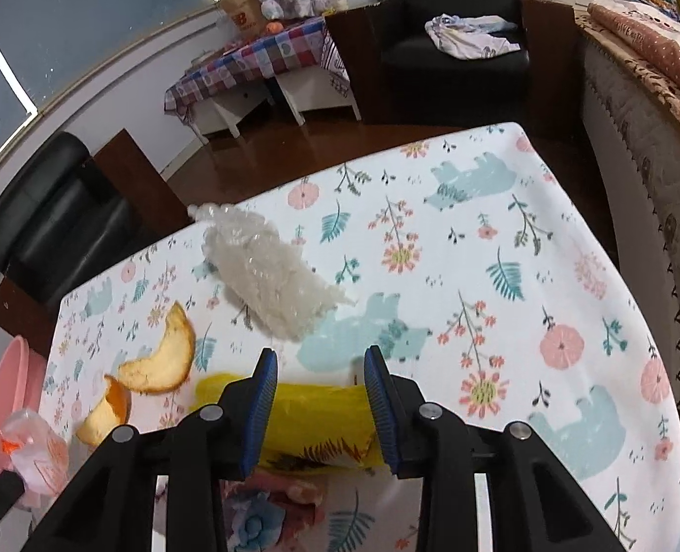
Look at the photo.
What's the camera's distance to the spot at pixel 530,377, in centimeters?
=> 10.6 cm from the camera.
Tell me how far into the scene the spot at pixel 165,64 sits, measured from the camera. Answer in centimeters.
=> I'd say 141.6 cm.
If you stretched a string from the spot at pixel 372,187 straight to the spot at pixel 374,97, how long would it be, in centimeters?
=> The distance is about 113.2 cm.
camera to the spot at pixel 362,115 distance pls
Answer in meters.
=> 1.216 m, roughly.
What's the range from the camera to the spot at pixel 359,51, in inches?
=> I'd estimate 36.3 in.
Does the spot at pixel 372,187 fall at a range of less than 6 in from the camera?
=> no
